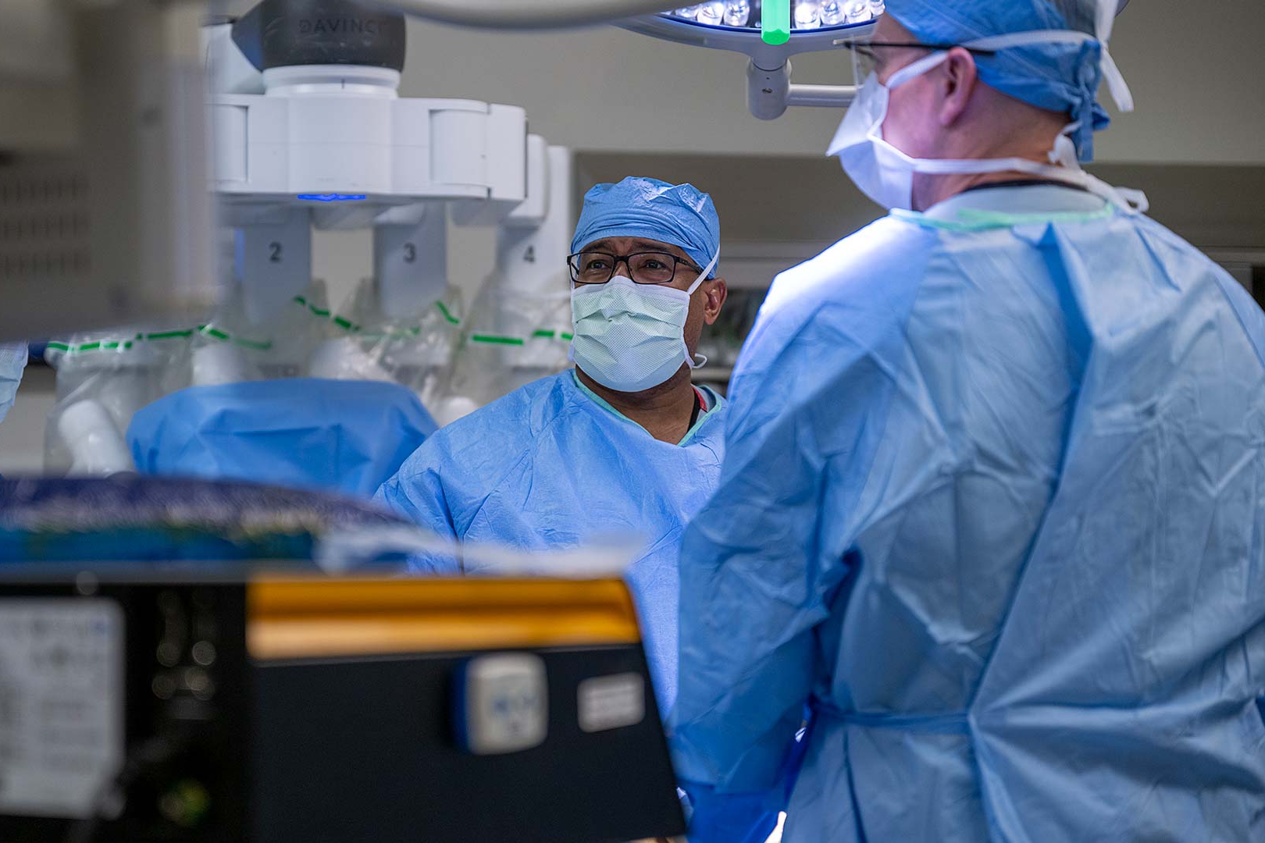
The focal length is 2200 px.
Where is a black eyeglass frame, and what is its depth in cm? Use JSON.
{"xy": [906, 44], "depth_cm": 197.5}
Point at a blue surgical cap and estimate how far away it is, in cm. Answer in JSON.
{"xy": [650, 216], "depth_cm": 272.7}
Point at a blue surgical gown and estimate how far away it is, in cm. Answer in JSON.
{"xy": [568, 489], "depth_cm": 256.2}
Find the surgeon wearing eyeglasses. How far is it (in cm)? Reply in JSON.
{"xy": [598, 411], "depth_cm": 266.3}
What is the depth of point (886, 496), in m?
1.850
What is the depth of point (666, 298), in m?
2.717
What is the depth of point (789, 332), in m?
1.925
